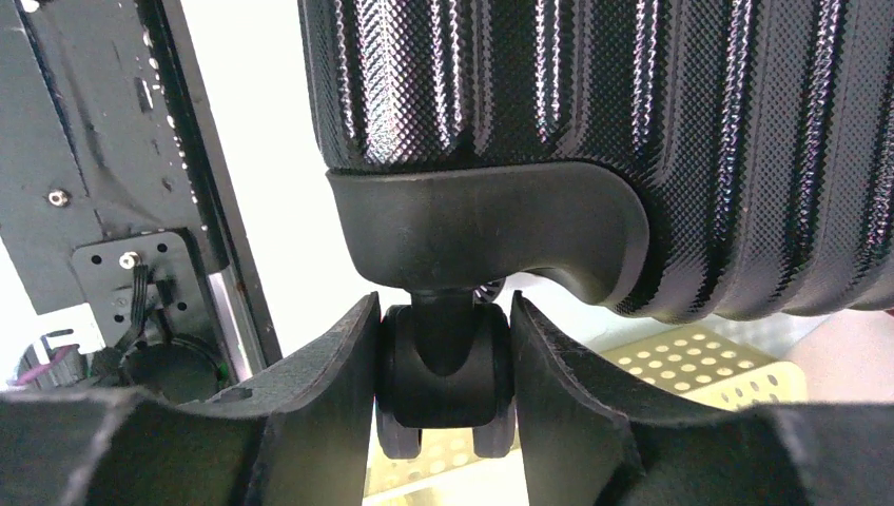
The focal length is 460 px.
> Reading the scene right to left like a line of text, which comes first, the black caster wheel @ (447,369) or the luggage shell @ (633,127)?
the luggage shell
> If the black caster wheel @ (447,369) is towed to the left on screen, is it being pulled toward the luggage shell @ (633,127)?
no
